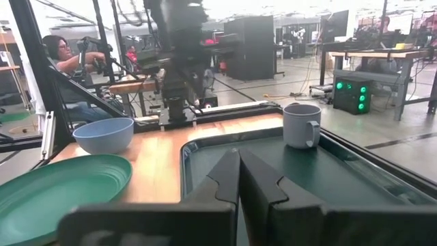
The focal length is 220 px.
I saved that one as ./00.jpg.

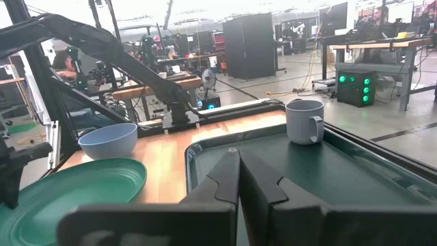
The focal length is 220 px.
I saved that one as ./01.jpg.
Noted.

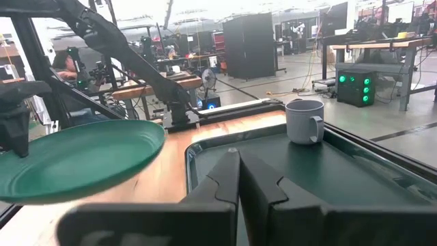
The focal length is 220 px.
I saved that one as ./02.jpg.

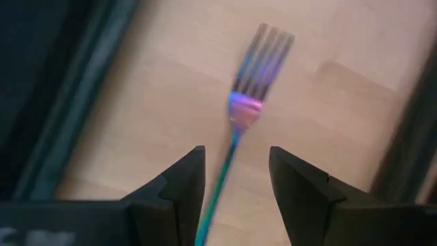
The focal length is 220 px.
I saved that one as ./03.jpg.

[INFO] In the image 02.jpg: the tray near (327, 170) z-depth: 42.0 centimetres
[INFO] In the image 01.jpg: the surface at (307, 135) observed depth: 52.3 centimetres
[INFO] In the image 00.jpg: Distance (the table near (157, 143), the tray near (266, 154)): 31.6 centimetres
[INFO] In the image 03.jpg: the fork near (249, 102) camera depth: 15.5 centimetres
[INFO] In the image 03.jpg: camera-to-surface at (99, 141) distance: 14.1 centimetres
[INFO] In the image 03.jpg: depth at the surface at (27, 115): 12.9 centimetres
